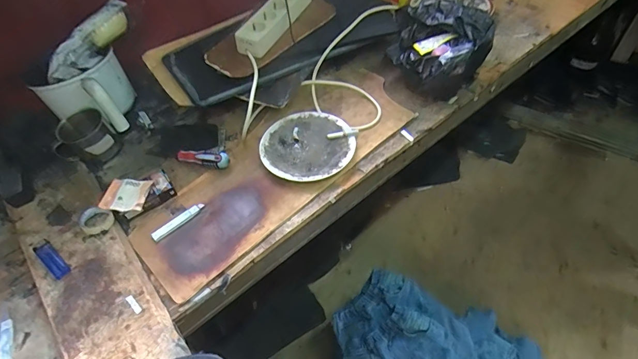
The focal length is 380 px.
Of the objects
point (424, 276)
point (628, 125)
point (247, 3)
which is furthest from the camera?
point (628, 125)

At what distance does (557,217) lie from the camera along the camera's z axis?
1449mm

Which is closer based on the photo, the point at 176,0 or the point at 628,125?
the point at 176,0

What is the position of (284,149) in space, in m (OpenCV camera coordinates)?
(-0.064, -0.056, 0.703)

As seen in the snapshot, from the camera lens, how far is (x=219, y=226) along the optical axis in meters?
0.614

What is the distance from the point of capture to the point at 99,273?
1.837 feet

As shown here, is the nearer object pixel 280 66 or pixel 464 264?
pixel 280 66

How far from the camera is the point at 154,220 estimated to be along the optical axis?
62.6 centimetres

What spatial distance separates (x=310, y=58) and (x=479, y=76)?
0.357 metres

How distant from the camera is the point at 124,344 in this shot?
0.495 meters

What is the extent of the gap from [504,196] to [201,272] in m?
1.327

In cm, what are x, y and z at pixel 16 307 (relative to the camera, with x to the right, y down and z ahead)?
(-44.5, 18.8, 55.6)

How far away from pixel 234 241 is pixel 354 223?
825 millimetres

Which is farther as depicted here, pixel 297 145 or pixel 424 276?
pixel 424 276

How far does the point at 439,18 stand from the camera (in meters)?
0.783

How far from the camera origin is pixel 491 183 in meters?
1.555

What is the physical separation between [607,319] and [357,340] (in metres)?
0.833

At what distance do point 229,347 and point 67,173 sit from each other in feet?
2.563

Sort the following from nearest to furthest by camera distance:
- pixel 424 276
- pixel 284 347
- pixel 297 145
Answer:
pixel 297 145 → pixel 284 347 → pixel 424 276

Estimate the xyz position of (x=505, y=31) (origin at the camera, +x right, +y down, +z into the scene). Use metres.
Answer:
(0.437, -0.346, 0.884)

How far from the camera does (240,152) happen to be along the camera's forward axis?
71.7 centimetres

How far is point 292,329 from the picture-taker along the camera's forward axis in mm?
1253

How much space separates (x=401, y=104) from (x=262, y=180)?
0.335 metres
